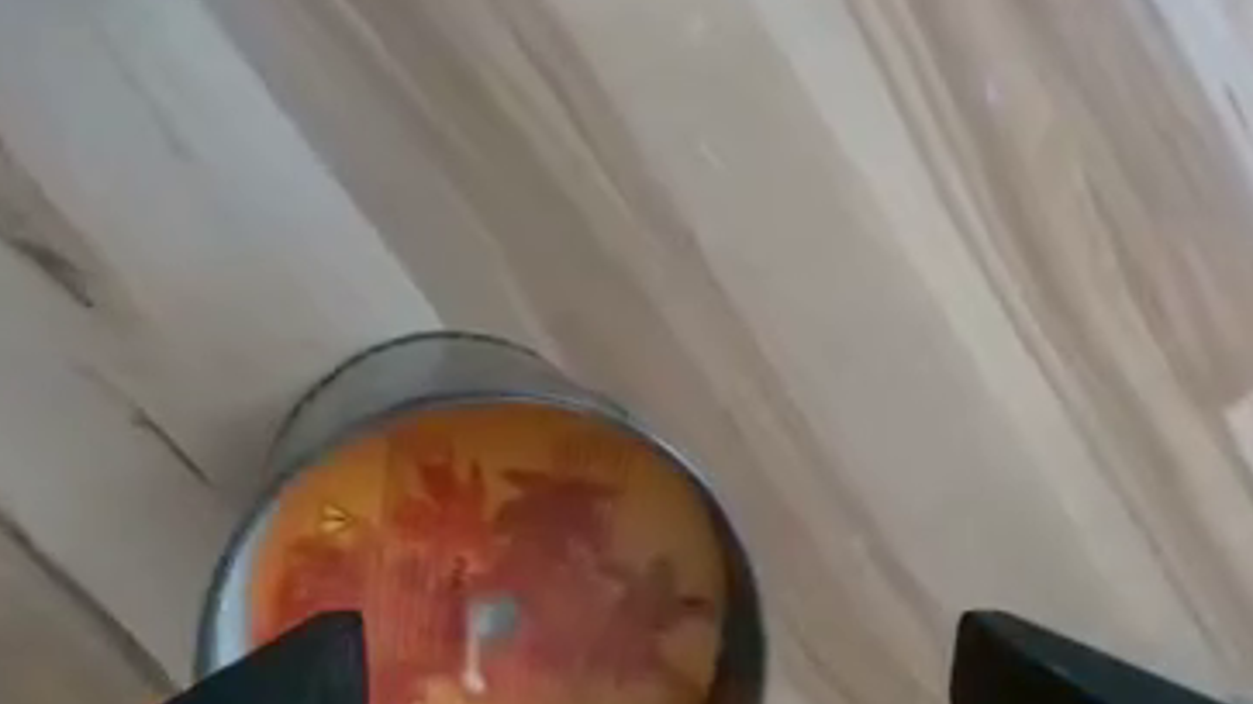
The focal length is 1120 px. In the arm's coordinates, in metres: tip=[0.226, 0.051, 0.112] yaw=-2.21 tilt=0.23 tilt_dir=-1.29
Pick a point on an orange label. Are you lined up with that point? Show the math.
Orange label: at (498, 526)
Going straight down, the gripper lands at: (603, 524)
Gap right in the image ≈ -0.015 m
Gap up in the image ≈ 0.000 m
Image right, in the arm's axes = (cos(yaw), sin(yaw)) = (cos(-2.21), sin(-2.21)) = (-0.597, -0.803)
Image up, in the arm's axes = (-sin(yaw), cos(yaw)) = (0.803, -0.597)
Move = gap right * image right + gap up * image up = -0.015 * (-0.597, -0.803) + 0.000 * (0.803, -0.597) = (0.009, 0.012) m
New position = tip + move = (0.226, 0.051) + (0.009, 0.012) = (0.235, 0.063) m
Length of the move = sqrt(0.009^2 + 0.012^2) = 0.015 m
Lined up (within 0.02 m)? 0.015 < 0.02, so yes
